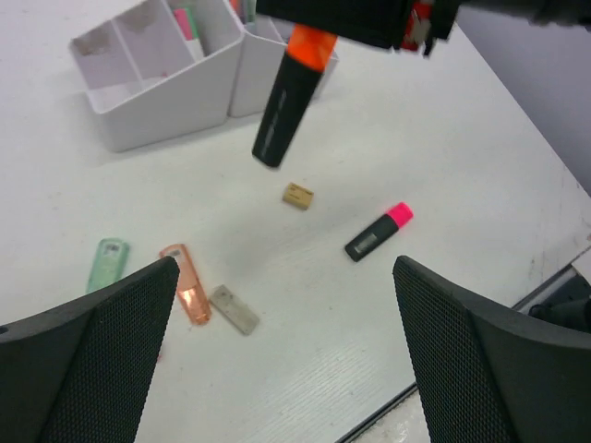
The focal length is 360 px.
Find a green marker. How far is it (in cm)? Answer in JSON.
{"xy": [109, 258], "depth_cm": 34.5}
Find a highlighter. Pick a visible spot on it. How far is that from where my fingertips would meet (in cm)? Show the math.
Where the fingertips would meet: at (281, 283), depth: about 14.8 cm
Highlighter: at (310, 46), depth: about 19.3 cm
Ahead = object depth - fingertip depth = 19.3 - 14.8 = 4.5 cm
Right of the fingertips: about 1.3 cm
Down from the fingertips: about -12.0 cm
Distance = sqrt(ahead^2 + right^2 + down^2) = sqrt(4.5^2 + 1.3^2 + (-12.0)^2) = 12.9 cm
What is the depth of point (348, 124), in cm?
51.3
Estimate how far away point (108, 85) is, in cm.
42.1
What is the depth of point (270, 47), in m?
0.370
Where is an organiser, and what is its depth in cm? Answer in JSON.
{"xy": [150, 92], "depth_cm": 33.9}
